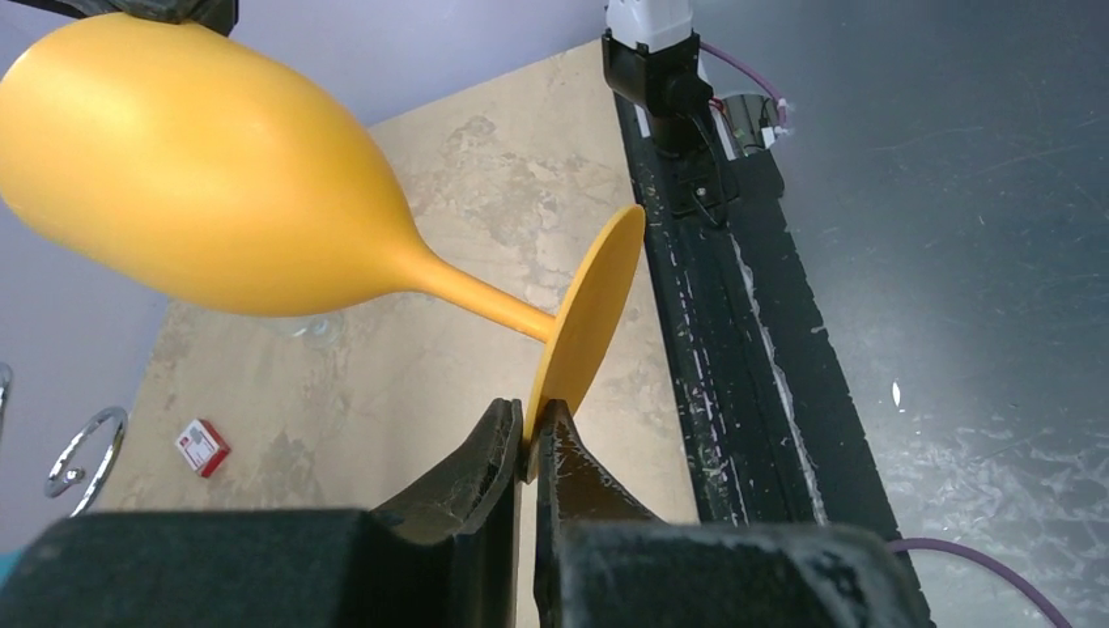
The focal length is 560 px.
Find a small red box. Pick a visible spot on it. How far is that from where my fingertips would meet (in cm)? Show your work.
Where the fingertips would meet: at (533, 414), depth ≈ 14.8 cm
Small red box: at (202, 445), depth ≈ 63.7 cm
Forward = object depth - fingertip depth = 63.7 - 14.8 = 48.9 cm
Right of the fingertips ≈ -40.5 cm
Down from the fingertips ≈ 11.9 cm
Straight-line distance = √(forward² + right² + down²) = √(48.9² + (-40.5)² + 11.9²) = 64.6 cm
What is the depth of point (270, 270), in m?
0.148
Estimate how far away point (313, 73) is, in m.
0.817
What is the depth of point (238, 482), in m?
0.611
